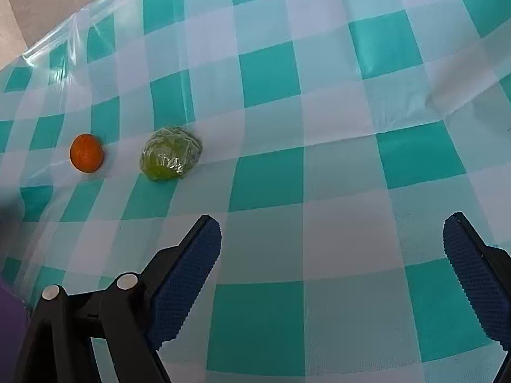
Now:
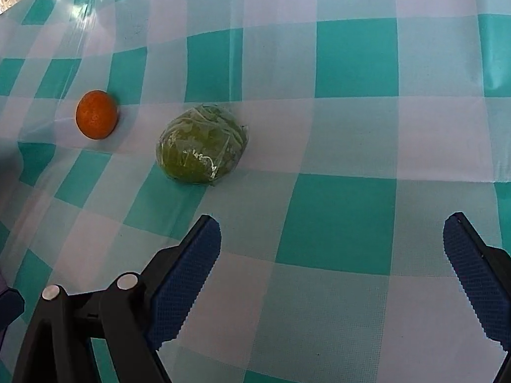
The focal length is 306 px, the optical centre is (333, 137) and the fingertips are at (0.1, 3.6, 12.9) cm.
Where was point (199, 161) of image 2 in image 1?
[171, 161]
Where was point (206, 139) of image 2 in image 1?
[173, 145]
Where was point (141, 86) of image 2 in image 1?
[118, 127]
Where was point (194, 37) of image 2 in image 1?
[154, 82]
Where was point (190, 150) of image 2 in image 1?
[164, 154]
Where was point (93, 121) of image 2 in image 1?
[85, 156]
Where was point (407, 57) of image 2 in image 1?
[303, 65]
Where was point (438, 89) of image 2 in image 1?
[328, 82]
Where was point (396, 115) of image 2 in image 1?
[301, 106]
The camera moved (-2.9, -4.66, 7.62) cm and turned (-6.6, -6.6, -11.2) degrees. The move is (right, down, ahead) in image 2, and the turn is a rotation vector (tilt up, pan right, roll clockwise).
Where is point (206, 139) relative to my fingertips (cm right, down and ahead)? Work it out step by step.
Match in image 1: (173, 145)
Lens distortion: too large to triangulate
Depth by eye ≈ 17.4 cm
Right of the camera ≈ -7.7 cm
Down from the camera ≈ 0.1 cm
Offset = (right, down, depth) - fingertips = (-7.7, 0.1, 17.4) - (0.1, 3.6, 12.9) = (-7.8, -3.5, 4.5) cm
Would the fingertips close on that exact spot? no
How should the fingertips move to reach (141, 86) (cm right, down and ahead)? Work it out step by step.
Match in image 1: (118, 127)
Lens distortion: too large to triangulate
Depth by eye ≈ 24.4 cm
Right of the camera ≈ -18.2 cm
Down from the camera ≈ -4.8 cm
Offset = (right, down, depth) - fingertips = (-18.2, -4.8, 24.4) - (0.1, 3.6, 12.9) = (-18.3, -8.4, 11.5) cm
Would the fingertips close on that exact spot? no
